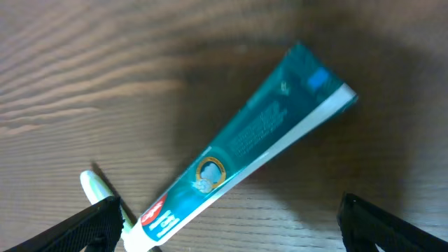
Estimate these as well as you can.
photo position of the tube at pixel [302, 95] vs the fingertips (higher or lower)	Higher.
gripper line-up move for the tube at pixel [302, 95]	Right 3.2 centimeters; up 4.3 centimeters.
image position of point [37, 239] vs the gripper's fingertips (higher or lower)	Lower.
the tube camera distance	9.3 centimeters.
